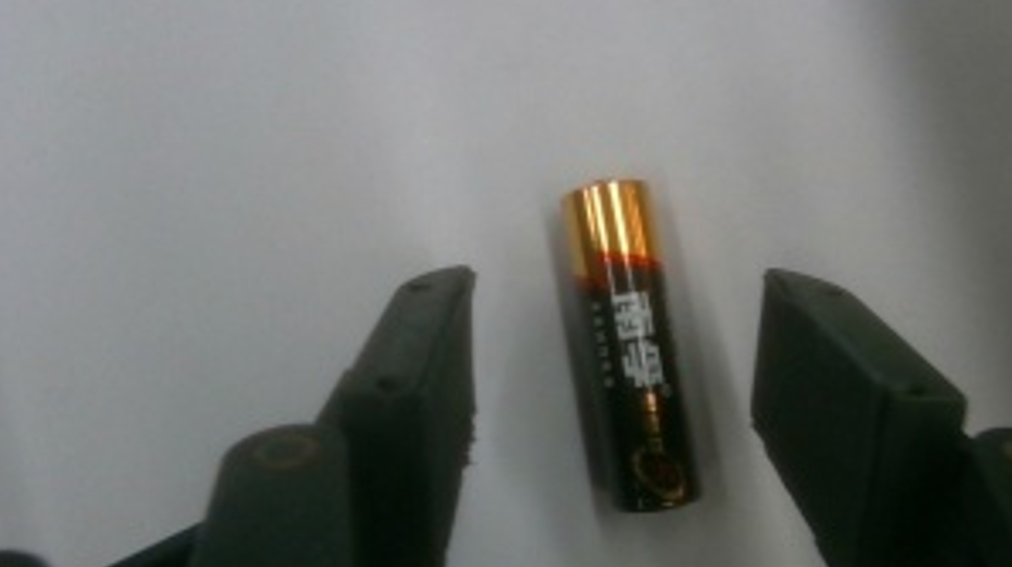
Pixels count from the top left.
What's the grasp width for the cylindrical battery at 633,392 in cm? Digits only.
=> 1.3
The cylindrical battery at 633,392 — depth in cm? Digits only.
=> 10.6
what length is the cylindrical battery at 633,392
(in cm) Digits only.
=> 4.8
